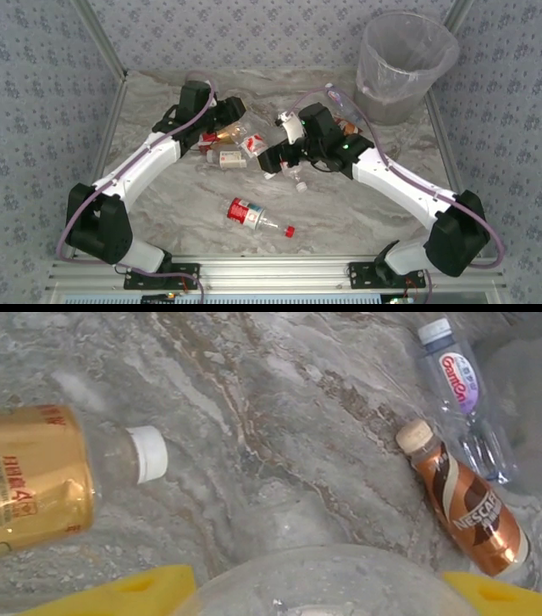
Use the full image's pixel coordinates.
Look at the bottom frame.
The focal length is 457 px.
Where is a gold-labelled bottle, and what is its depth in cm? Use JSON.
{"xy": [4, 487], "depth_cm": 17.8}
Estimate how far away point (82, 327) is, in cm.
27.6
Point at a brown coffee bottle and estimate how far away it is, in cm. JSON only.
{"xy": [470, 514], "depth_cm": 41.2}
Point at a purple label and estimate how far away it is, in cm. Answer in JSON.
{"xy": [462, 394], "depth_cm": 45.4}
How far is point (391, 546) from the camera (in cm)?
40.4
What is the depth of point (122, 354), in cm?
28.9
